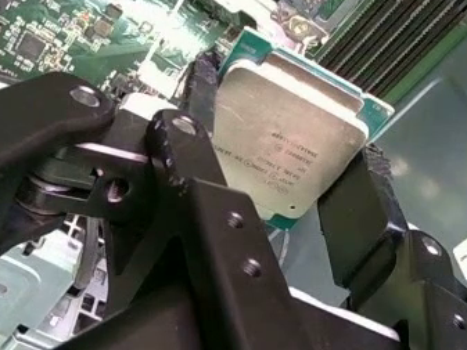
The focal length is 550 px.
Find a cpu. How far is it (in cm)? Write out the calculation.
Position in the image: (288, 141)
Opposite edges: (216, 92), (342, 172)
Span in the image = √((342 - 216)² + (172 - 92)²) = 149 px
Real span ≈ 4.2 cm
Distance = focal length × real span / span in the image = 550 × 4.2 / 149 = 15.5 cm
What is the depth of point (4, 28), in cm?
26.0
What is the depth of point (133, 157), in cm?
10.6
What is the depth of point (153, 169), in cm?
10.6
